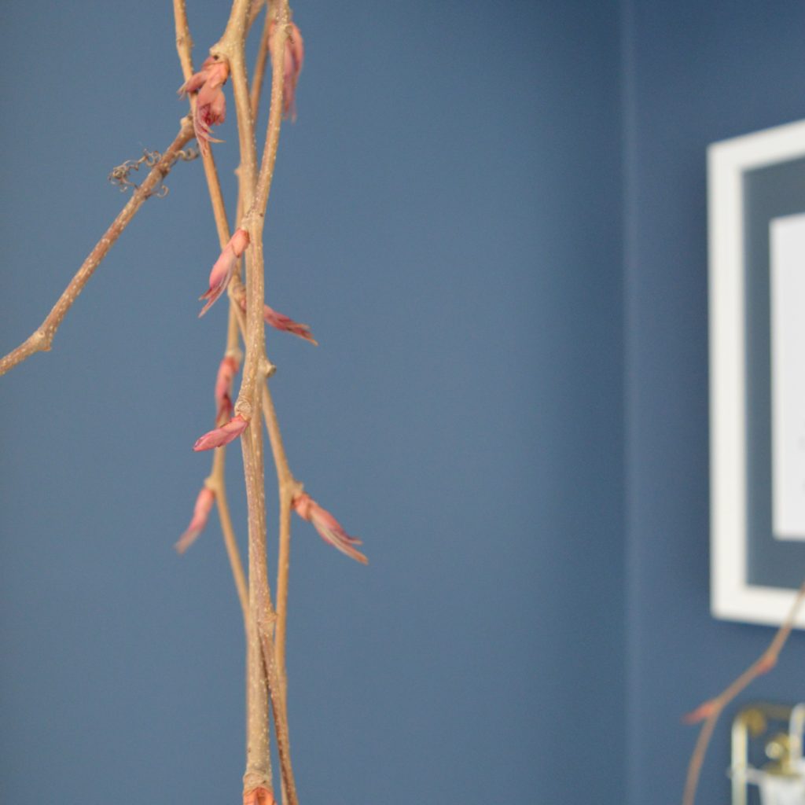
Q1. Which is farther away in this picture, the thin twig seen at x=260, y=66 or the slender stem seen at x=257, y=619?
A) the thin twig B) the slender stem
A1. A

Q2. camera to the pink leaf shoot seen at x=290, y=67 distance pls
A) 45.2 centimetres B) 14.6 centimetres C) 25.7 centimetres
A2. A

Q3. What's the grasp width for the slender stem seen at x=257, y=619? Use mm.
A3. 5 millimetres

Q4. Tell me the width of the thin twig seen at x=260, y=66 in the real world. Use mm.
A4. 4 millimetres

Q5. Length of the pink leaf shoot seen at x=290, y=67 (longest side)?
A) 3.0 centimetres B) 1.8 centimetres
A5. A

